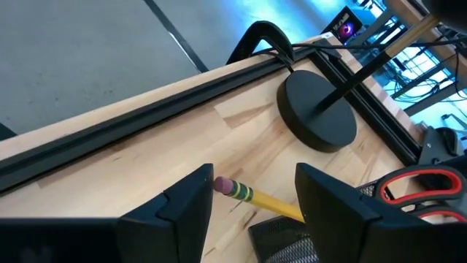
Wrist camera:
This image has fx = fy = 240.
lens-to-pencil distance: 107 millimetres
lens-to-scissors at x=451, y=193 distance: 201 millimetres
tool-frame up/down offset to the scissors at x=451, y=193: 62 millimetres down
